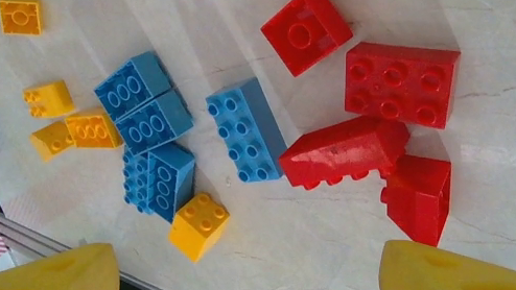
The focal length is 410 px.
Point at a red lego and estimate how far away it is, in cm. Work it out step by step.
Position in the image: (309, 28)
Edge pixels: (276, 51), (335, 8)
Span in the image = √((335 - 276)² + (51 - 8)²) = 73 px
Physical span ≈ 3.6 cm
Depth = focal length × physical span / span in the image = 410 × 3.6 / 73 = 20.2 cm
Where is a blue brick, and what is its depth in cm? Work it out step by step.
Position in the image: (239, 110)
Edge pixels: (229, 87), (270, 180)
Span in the image = √((270 - 229)² + (180 - 87)²) = 102 px
Physical span ≈ 6.2 cm
Depth = focal length × physical span / span in the image = 410 × 6.2 / 102 = 24.9 cm
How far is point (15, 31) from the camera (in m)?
0.365
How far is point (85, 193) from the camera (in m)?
0.466
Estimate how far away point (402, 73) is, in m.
0.183
